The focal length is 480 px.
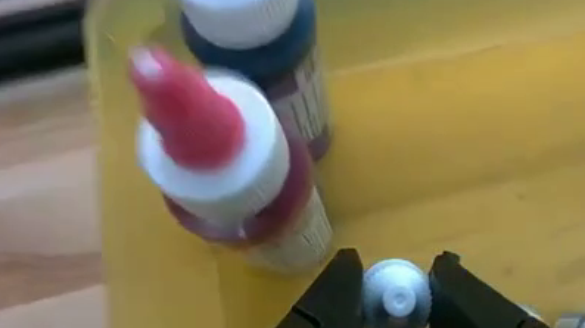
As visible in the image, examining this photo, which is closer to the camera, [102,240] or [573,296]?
[573,296]

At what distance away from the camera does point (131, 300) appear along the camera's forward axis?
0.19 m

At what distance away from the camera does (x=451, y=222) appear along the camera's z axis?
0.594 feet

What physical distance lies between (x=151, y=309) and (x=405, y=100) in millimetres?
132

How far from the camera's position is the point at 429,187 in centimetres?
18.7

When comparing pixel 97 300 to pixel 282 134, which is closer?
pixel 282 134

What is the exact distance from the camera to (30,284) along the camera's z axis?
199 mm

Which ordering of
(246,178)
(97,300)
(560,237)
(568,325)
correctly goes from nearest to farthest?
1. (246,178)
2. (568,325)
3. (560,237)
4. (97,300)

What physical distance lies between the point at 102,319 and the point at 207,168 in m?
0.12

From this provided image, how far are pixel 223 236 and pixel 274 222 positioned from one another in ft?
0.04

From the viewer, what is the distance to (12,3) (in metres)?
0.23

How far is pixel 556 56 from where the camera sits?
19.7 centimetres

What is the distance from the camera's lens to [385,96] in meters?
0.20

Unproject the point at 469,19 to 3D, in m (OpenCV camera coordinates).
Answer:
(0.078, -0.064, 0.206)

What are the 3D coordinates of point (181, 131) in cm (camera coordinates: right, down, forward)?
(-1.9, -0.6, 8.8)

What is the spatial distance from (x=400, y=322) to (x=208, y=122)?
0.171 ft

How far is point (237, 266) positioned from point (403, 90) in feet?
0.33

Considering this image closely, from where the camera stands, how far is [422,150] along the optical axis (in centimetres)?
19.3

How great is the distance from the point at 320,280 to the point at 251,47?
62 millimetres

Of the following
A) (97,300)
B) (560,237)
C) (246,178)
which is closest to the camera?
(246,178)

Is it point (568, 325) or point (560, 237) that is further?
point (560, 237)

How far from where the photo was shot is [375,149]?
0.20m

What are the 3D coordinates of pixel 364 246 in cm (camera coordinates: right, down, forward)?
(2.8, 3.2, 18.3)
